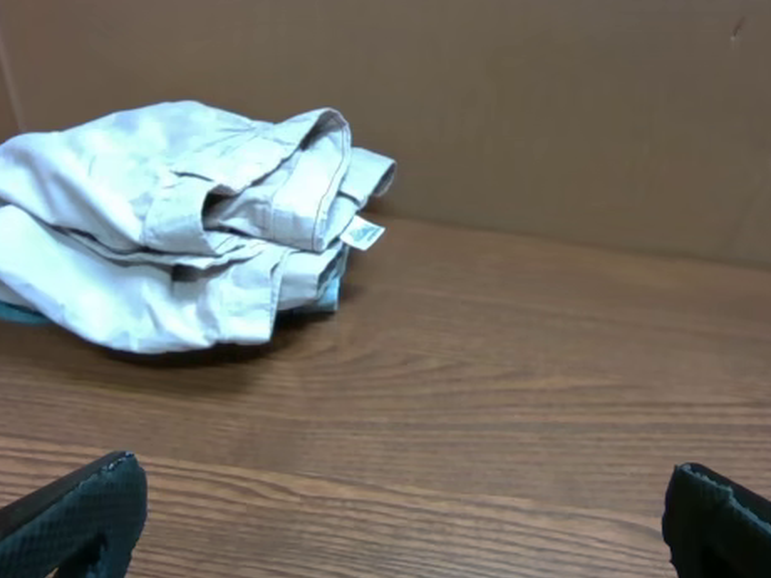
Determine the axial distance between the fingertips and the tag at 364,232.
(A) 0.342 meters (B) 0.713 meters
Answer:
A
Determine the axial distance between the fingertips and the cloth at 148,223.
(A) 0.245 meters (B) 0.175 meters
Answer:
A
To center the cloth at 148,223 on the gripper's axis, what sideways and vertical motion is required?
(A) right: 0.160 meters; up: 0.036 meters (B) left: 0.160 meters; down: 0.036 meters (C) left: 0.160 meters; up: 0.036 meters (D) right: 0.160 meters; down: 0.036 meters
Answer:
B
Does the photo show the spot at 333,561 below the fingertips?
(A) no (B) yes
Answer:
B
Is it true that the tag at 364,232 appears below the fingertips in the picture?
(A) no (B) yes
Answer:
A
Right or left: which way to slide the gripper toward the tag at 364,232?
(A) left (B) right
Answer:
A
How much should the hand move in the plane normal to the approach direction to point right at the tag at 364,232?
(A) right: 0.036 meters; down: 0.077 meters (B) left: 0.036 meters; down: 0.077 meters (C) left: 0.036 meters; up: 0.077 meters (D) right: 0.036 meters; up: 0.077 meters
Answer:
B
